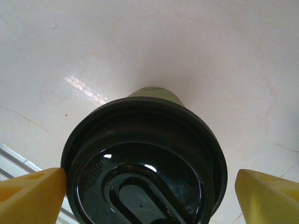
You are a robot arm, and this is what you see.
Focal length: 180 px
Give me the range from the camera to the upright takeout coffee seen at (144, 159). Give it in cm.
Answer:
Approx. 8 centimetres
For this image, determine the depth of the surface at (23, 110). Give it in cm.
Answer:
Approx. 21 centimetres
How far away from the viewer does the surface at (84, 57) sit, in cm?
Answer:
Approx. 19 centimetres
Between the surface at (236, 170) and the surface at (164, 188), what's closest to the camera?
Answer:
The surface at (164, 188)
Depth estimate for the surface at (262, 130), please. Give it in cm.
Answer:
Approx. 20 centimetres
is the surface at (167, 152) further away than 4.5 centimetres from cam
Answer:
Yes
